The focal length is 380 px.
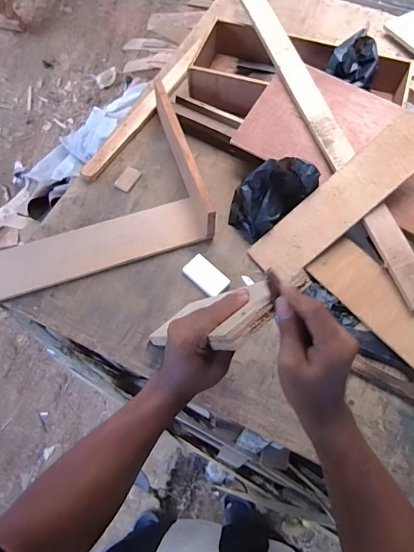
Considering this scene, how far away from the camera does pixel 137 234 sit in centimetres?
89.8

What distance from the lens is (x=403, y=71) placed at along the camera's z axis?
1026mm

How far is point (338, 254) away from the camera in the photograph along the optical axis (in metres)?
0.832

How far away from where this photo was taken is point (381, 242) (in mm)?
800

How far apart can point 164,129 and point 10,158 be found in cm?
153.7

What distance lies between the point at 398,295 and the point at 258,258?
0.989ft

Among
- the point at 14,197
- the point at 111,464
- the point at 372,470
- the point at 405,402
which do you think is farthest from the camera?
the point at 14,197

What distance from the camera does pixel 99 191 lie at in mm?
954

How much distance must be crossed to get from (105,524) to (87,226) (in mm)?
659

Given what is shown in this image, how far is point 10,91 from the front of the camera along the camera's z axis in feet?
7.815

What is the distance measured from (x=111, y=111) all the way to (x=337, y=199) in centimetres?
87.8

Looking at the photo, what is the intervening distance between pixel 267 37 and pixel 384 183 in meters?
0.493

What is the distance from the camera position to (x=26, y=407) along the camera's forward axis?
1.599 meters

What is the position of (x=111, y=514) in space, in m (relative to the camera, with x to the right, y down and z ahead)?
(-0.106, 0.267, 0.423)

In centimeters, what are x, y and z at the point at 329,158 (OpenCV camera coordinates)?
(27.9, -26.6, 86.2)

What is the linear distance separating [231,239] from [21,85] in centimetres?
219.5

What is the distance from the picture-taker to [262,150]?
2.990ft

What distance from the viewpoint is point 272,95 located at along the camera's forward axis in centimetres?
93.2

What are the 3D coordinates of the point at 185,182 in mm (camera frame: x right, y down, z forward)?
(-54, -239, 971)

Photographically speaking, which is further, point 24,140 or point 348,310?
point 24,140

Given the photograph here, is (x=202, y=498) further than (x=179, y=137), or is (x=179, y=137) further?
(x=202, y=498)

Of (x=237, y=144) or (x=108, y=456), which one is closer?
(x=108, y=456)

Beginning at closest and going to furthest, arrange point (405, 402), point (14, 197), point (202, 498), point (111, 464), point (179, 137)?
1. point (111, 464)
2. point (405, 402)
3. point (179, 137)
4. point (202, 498)
5. point (14, 197)
